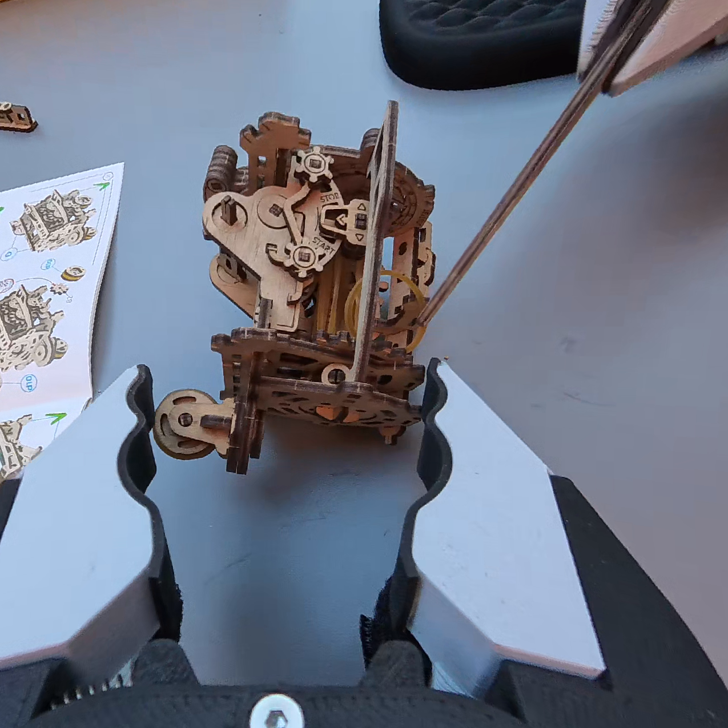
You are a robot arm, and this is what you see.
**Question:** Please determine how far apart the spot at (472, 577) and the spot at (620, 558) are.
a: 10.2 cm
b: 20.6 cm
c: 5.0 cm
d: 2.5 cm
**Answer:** d: 2.5 cm

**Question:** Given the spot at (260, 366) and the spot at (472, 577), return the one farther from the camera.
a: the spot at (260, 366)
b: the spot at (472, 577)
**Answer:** a: the spot at (260, 366)

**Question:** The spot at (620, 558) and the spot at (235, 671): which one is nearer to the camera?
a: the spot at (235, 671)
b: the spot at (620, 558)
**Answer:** b: the spot at (620, 558)

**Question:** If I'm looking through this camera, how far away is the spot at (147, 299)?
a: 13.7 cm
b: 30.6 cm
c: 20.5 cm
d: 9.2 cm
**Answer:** c: 20.5 cm

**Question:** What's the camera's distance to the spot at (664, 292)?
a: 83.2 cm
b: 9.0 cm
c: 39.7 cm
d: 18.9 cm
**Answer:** d: 18.9 cm

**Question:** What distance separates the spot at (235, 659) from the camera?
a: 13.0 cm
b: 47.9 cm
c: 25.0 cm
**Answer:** a: 13.0 cm

